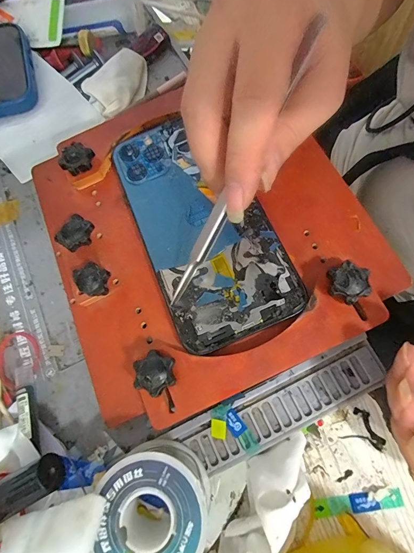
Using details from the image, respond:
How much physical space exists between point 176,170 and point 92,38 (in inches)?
6.36

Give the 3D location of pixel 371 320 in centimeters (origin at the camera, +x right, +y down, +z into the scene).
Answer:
(9.0, 2.4, 17.0)

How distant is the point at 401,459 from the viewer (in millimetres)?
169

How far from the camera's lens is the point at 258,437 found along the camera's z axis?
175 mm

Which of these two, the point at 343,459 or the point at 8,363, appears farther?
the point at 8,363

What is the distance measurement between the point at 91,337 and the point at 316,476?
15.3cm

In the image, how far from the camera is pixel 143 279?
0.201 meters

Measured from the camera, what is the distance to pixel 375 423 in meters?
0.177

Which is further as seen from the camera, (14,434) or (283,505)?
(14,434)

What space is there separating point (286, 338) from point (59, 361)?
14.3 centimetres

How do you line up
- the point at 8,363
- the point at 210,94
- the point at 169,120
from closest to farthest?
the point at 210,94 → the point at 8,363 → the point at 169,120

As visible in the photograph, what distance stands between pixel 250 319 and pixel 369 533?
12.5 centimetres

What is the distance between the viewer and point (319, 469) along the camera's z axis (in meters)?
0.173

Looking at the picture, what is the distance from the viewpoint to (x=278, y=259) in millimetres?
187

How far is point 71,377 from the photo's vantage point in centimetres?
19.8

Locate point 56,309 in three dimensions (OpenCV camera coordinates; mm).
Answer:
(-102, 22, 214)

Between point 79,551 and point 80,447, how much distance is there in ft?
0.212

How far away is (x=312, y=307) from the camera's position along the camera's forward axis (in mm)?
176

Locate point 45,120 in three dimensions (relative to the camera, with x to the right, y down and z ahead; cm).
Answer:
(-13.0, -12.6, 25.4)

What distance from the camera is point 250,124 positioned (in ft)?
0.450

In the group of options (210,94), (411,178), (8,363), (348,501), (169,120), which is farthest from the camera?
(411,178)

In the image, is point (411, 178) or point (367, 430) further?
point (411, 178)

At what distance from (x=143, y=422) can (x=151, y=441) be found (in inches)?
0.47
